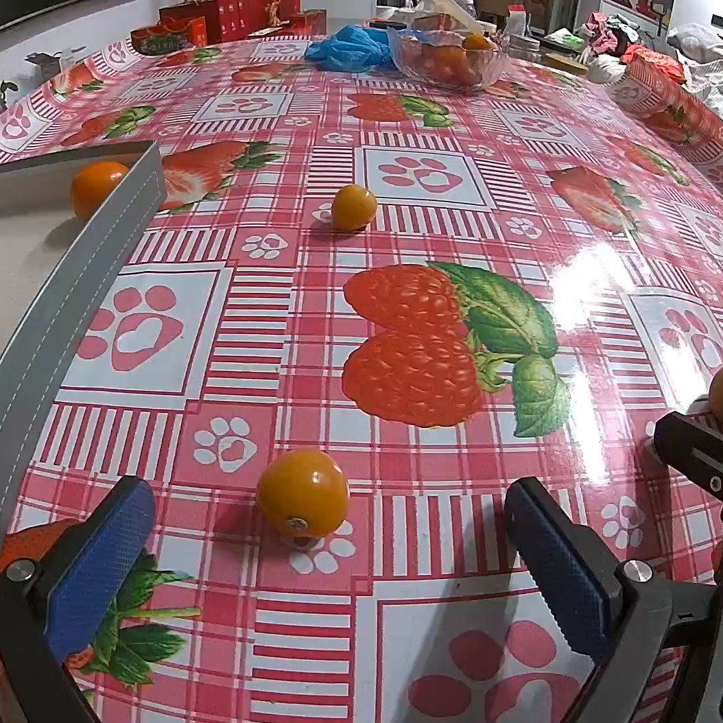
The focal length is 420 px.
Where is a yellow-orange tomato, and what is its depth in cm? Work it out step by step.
Location: (302, 492)
Opposite edges: (267, 522), (341, 470)
Apparent size = sqrt((341 - 267)**2 + (522 - 470)**2) = 90 px
True size ~ 2.2 cm
Distance = focal length * true size / apparent size = 420 * 2.2 / 90 = 10.3 cm
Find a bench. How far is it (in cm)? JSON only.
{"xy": [461, 179], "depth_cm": 22.4}
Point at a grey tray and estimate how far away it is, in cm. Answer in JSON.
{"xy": [51, 364], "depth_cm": 12.9}
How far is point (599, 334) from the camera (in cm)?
15.3
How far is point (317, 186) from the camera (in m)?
0.216
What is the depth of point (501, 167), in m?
0.239
